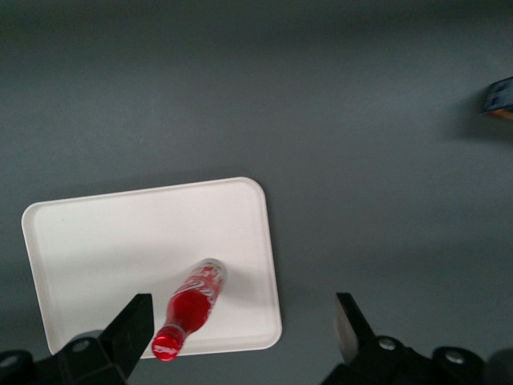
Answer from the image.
How deep is the tray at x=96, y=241 relative to the fingertips, in the gripper's pointing direction?
A) 308 mm
B) 559 mm

A)

Alignment to the coke bottle, two components please: lateral and vertical.
A) 69 mm to the right, then 93 mm down
B) 69 mm to the left, then 93 mm up
C) 69 mm to the right, then 93 mm up
D) 69 mm to the left, then 93 mm down

D)

Suppose you drive the end effector forward by 300 mm. Would you still come up short of the coke bottle?
A) Yes
B) No

B)

The gripper must shift which way to line up with the tray, left or right?
A) right
B) left

B)

